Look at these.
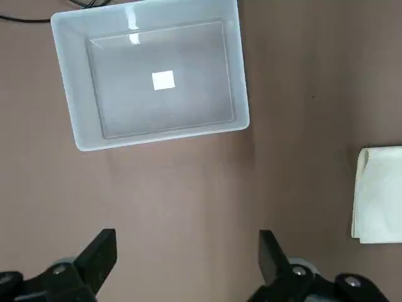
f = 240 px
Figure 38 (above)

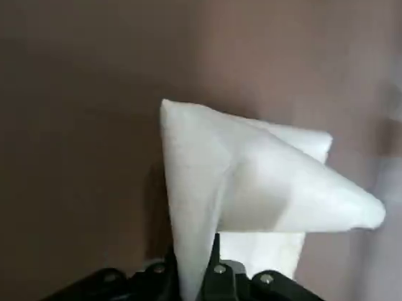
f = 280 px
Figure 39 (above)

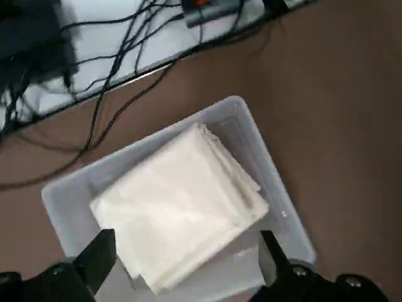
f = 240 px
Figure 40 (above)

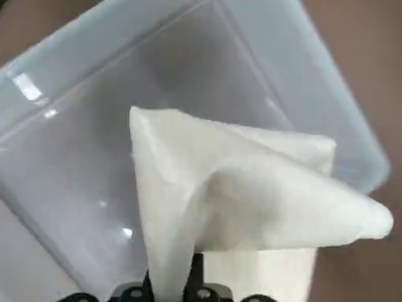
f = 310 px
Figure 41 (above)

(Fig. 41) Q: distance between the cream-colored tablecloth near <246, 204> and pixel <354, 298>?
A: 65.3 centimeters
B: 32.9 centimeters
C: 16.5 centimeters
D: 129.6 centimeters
B
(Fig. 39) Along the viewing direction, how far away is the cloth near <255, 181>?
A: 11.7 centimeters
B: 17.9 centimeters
B
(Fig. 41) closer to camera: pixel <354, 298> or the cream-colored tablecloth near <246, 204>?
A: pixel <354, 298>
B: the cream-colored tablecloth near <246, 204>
B
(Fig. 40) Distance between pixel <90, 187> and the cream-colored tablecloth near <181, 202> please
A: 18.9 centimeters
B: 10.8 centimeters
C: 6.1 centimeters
A
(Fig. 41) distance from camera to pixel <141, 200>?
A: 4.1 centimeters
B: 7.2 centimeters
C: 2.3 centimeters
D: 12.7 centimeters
D
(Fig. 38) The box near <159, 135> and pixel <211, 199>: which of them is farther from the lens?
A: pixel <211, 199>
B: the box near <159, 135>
A
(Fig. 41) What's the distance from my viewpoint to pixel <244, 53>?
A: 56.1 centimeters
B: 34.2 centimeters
B
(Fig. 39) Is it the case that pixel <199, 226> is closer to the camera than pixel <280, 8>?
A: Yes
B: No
A
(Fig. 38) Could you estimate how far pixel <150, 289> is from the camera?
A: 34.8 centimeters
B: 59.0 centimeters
B
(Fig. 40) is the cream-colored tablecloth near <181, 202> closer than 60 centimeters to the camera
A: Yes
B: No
A
